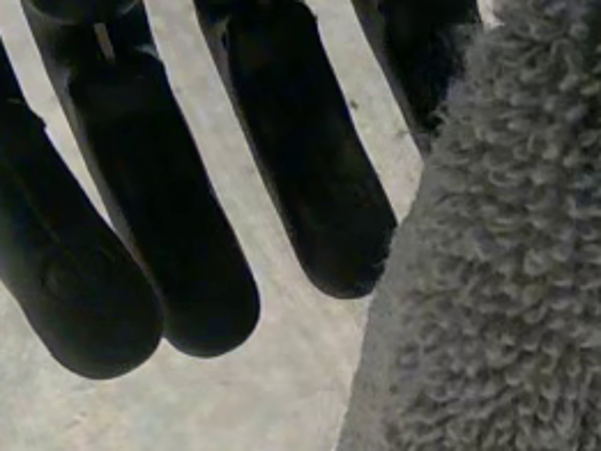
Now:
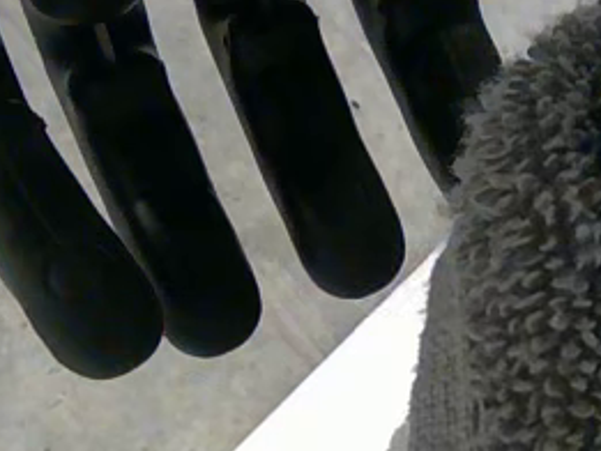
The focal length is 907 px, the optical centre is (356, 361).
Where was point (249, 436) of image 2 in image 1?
out of view
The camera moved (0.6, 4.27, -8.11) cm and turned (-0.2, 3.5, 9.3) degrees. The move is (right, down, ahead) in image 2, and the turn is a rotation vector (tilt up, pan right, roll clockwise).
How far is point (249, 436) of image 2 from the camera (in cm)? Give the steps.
Match in image 1: out of view, so can't triangulate
Estimated depth ≈ 73.4 cm
